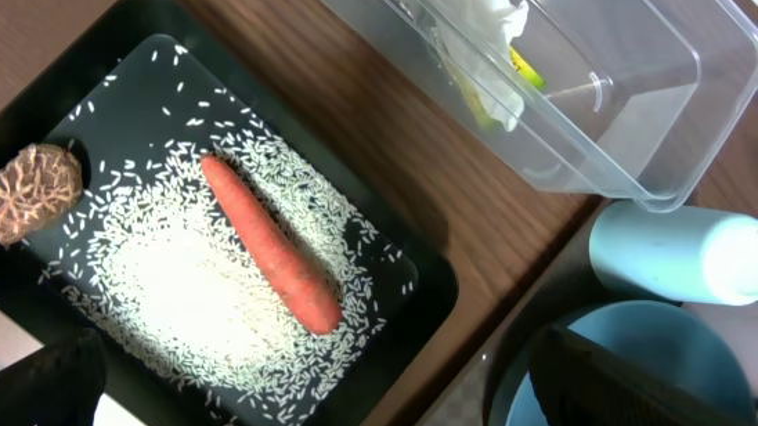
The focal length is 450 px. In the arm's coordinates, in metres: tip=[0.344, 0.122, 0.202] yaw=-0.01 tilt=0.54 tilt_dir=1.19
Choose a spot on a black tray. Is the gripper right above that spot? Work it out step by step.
Black tray: at (0, 273)
Going straight down, the gripper lands at: (251, 257)
Offset right in the image ≈ -0.146 m
Offset up in the image ≈ -0.009 m
Image right, in the arm's axes = (cos(yaw), sin(yaw)) = (cos(-0.01), sin(-0.01)) = (1.000, -0.010)
Image up, in the arm's axes = (-sin(yaw), cos(yaw)) = (0.010, 1.000)
Move = offset right × image right + offset up × image up = -0.146 × (1.000, -0.010) + (-0.009) × (0.010, 1.000) = (-0.146, -0.008) m
Target = tip + move = (0.344, 0.122) + (-0.146, -0.008) = (0.198, 0.114) m
Distance to move = √((-0.146)² + (-0.008)²) = 0.146 m
Lined up (within 0.02 m)? 0.146 ≥ 0.02, so no
